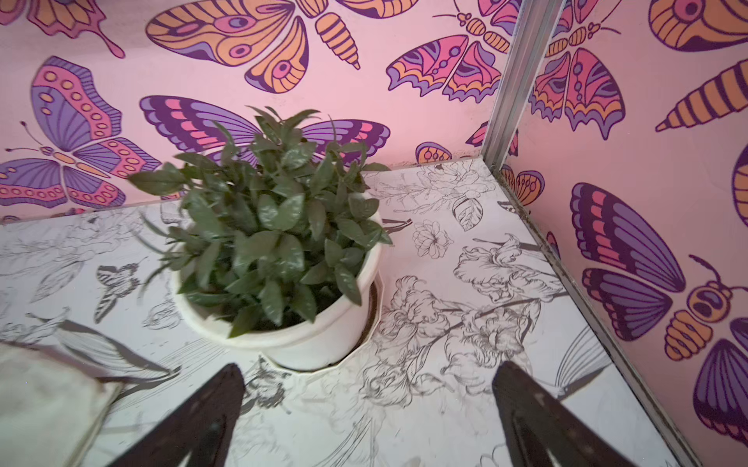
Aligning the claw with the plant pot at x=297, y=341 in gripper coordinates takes 4.6 cm left and 4.7 cm down.
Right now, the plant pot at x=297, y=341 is 8.7 cm from the gripper tips.
